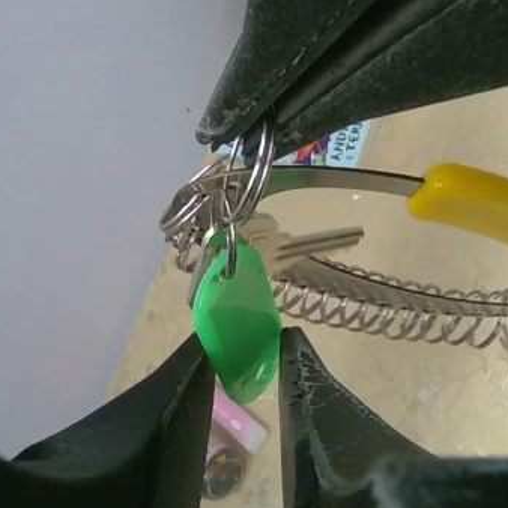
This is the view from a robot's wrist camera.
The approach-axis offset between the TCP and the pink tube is 6.0 in.
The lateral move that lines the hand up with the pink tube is 1.3 in to the left.
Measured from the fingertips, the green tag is 0.9 in away.
